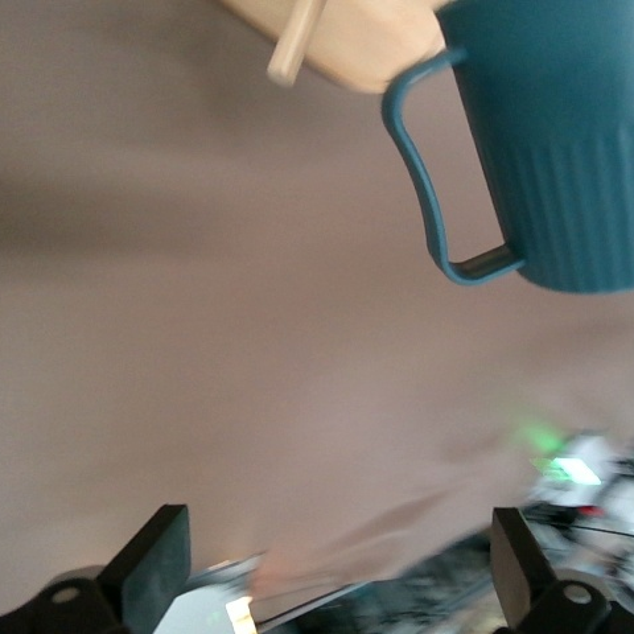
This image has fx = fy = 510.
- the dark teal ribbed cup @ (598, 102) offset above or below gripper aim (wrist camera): 127 mm up
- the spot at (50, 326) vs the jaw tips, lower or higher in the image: Higher
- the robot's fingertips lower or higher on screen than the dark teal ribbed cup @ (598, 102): Lower
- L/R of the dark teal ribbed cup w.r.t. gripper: Right
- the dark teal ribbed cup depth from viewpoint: 148 mm
